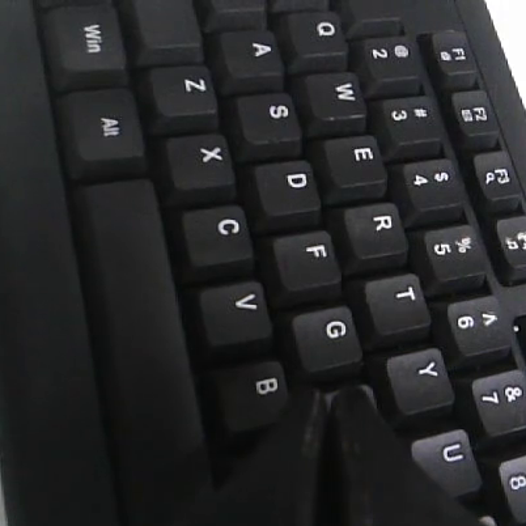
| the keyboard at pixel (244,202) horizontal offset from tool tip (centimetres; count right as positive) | -1.9 |
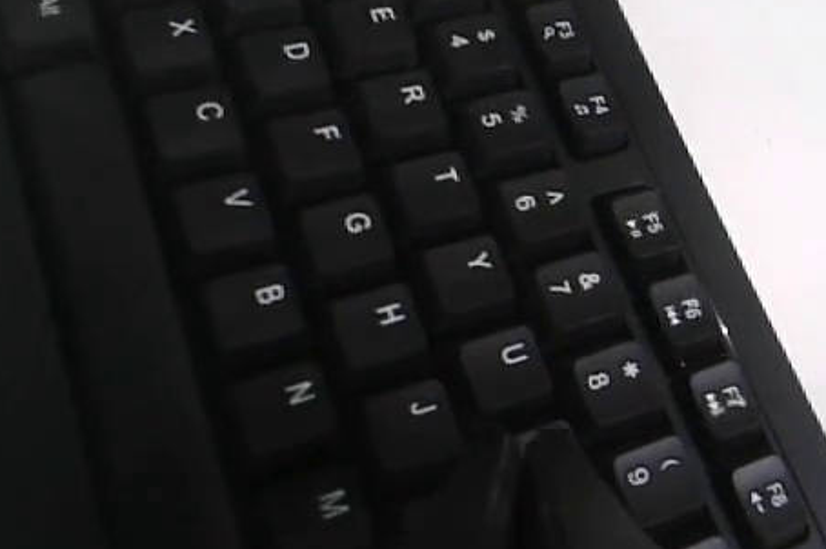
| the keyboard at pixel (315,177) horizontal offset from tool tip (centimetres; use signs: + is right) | -3.7 |
